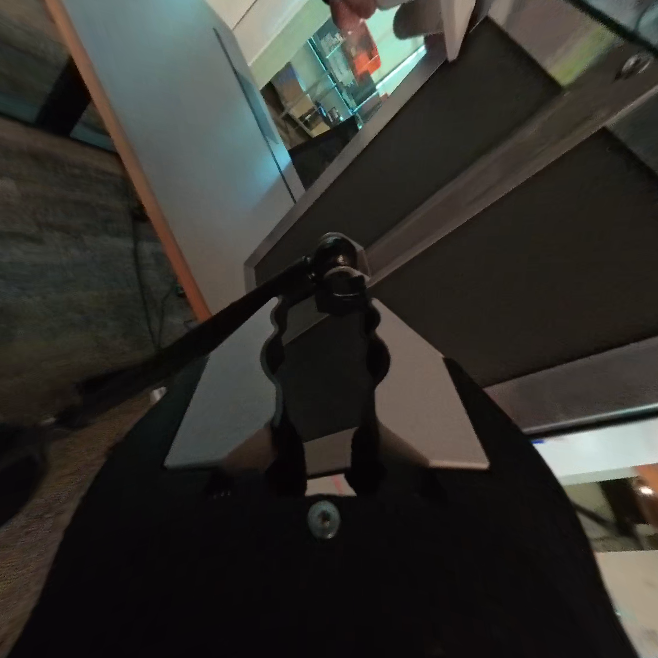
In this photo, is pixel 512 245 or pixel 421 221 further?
pixel 421 221

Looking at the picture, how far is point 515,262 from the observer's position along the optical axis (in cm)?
12.7

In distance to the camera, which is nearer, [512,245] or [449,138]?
[512,245]

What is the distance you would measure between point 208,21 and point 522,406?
4.755 ft

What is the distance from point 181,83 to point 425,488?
0.930 meters

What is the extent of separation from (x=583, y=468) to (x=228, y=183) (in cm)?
597.6

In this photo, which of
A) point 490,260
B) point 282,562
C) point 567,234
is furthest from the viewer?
point 490,260

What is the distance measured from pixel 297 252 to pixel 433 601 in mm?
246

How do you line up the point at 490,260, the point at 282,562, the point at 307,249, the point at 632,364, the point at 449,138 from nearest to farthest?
the point at 282,562
the point at 632,364
the point at 490,260
the point at 449,138
the point at 307,249

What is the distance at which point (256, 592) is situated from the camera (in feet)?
0.136

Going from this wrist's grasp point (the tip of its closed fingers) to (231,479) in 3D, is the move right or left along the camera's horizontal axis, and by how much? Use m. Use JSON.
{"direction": "left", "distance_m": 0.022}

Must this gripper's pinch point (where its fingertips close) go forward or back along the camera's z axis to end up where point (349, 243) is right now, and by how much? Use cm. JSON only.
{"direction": "forward", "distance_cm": 2.3}

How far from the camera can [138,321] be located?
3.532ft

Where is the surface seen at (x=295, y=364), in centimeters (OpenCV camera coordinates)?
(-2.6, 2.8, 21.9)

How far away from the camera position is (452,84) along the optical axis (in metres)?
0.168

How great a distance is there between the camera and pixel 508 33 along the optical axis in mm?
149

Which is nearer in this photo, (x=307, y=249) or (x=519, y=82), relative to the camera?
(x=519, y=82)

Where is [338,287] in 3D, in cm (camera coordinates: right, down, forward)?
(0.6, -2.4, 16.2)

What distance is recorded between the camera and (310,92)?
387.7 centimetres

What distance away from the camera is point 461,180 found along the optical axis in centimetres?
15.2

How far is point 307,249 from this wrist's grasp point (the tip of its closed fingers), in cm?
11.1

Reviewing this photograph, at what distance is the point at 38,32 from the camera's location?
1.196 metres

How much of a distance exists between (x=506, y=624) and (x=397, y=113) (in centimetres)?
25.2

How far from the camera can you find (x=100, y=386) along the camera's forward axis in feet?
2.870

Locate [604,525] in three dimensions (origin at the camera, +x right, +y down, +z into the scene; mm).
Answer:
(4720, 3379, 4738)

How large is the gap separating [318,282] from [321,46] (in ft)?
15.491

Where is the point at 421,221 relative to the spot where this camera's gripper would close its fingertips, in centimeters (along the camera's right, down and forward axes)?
(5.6, -4.9, 1.3)
